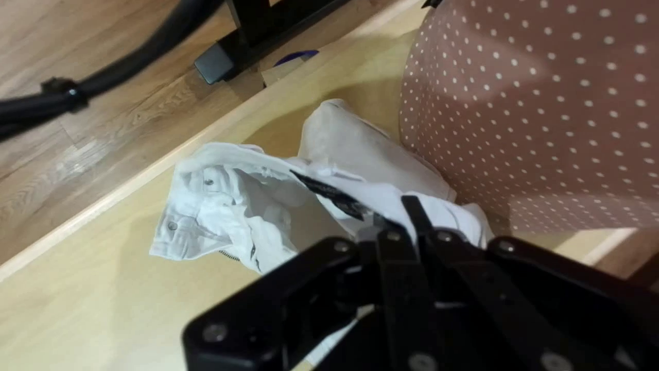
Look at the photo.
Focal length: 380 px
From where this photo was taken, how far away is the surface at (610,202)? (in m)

approx. 0.289 metres

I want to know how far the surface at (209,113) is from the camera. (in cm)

approx. 97.0 centimetres

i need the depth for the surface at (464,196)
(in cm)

approx. 46.0 centimetres

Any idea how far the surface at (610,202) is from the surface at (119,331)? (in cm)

approx. 55.1 centimetres

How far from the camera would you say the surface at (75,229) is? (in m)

approx. 0.509 metres

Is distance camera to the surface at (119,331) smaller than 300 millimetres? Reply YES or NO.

NO

